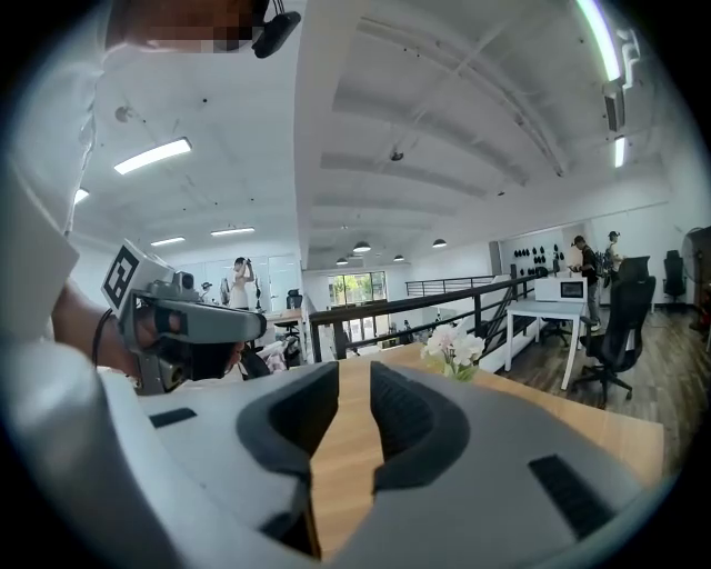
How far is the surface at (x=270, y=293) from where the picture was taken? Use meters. Depth: 5.072 meters.
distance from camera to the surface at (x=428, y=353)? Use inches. It's roughly 14.8 inches from the lens.
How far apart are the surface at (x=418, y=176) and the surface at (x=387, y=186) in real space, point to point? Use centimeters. Best guess: 84.7 centimeters.
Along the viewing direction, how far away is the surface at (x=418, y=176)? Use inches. Estimated at 143.8 inches.
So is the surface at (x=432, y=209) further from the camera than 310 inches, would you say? no
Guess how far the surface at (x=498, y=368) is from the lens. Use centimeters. Somewhere near 136.4 centimeters.
